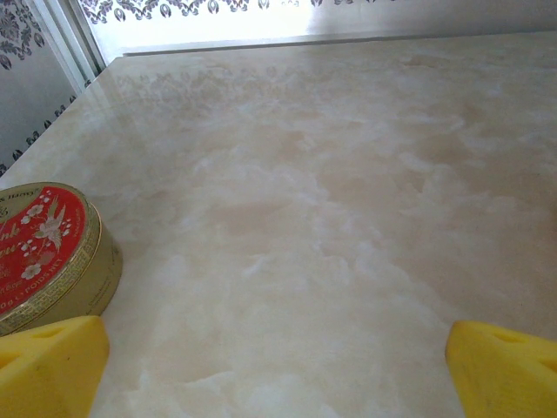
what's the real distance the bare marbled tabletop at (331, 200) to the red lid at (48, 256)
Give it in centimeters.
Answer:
About 16.0 centimeters.
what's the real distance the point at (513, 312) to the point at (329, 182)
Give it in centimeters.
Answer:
About 12.5 centimeters.
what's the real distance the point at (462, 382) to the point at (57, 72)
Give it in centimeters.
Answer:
About 51.0 centimeters.
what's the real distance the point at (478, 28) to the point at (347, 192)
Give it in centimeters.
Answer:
About 30.2 centimeters.
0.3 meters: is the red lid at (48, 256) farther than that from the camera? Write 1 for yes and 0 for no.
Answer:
0
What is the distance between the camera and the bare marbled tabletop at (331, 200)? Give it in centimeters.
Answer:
About 22.2 centimeters.
